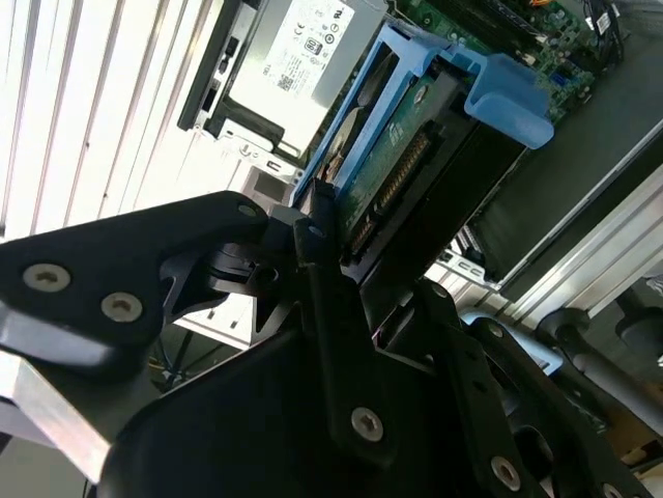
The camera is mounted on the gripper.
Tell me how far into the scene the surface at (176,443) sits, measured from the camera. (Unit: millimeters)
Somewhere near 56 millimeters.
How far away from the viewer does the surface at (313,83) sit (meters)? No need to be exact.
Around 0.32 meters.
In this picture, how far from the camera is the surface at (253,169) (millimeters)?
The surface at (253,169) sits about 529 millimeters away.
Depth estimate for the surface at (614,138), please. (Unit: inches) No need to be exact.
Roughly 14 inches from the viewpoint.
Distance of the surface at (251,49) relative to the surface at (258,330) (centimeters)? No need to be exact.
I get 27 centimeters.
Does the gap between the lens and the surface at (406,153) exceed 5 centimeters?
yes
